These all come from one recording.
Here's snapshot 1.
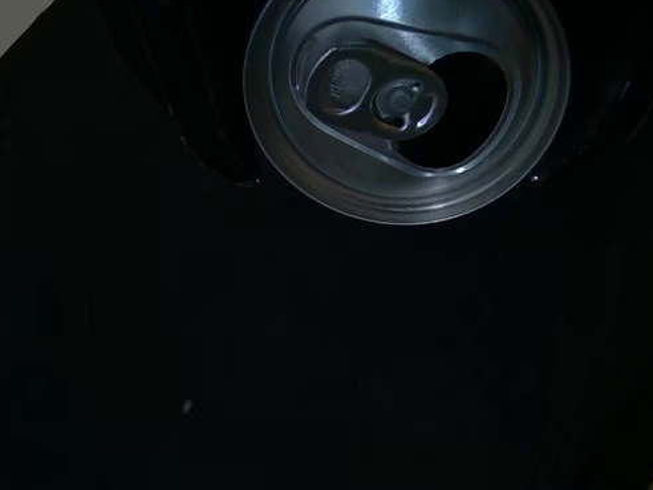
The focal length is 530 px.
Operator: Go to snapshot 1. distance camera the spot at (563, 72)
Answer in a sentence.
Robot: In camera coordinates, the spot at (563, 72) has a depth of 3.0 in.
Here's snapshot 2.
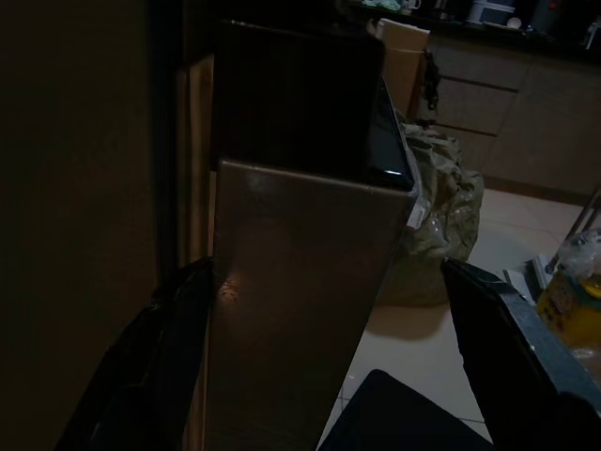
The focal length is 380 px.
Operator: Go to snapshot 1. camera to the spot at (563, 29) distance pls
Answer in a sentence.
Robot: The camera's distance to the spot at (563, 29) comes out to 2.8 in.
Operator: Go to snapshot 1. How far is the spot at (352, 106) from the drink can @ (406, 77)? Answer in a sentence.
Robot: A straight line from the spot at (352, 106) to the drink can @ (406, 77) would be 0.4 in long.
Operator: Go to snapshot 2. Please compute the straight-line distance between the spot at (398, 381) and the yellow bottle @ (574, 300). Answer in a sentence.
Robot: A string stretched from the spot at (398, 381) to the yellow bottle @ (574, 300) would measure 22.7 in.
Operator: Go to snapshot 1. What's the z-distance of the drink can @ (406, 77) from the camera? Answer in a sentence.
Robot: Measured from the camera, the drink can @ (406, 77) is 3.1 in away.
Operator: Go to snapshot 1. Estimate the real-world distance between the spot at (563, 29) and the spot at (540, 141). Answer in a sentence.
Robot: distance from the spot at (563, 29) to the spot at (540, 141) is roughly 0.7 in
